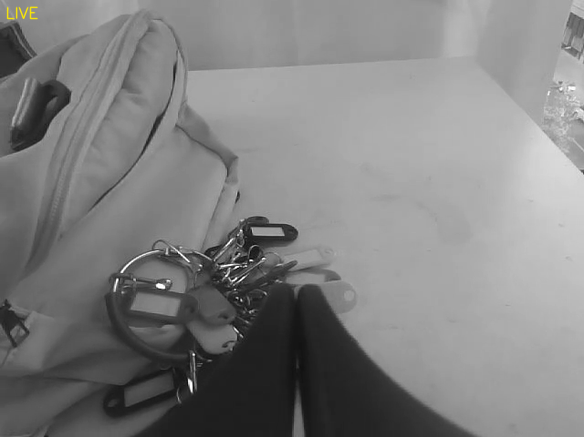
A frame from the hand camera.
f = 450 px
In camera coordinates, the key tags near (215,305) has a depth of 30 centimetres.
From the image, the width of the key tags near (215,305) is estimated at 2 centimetres.
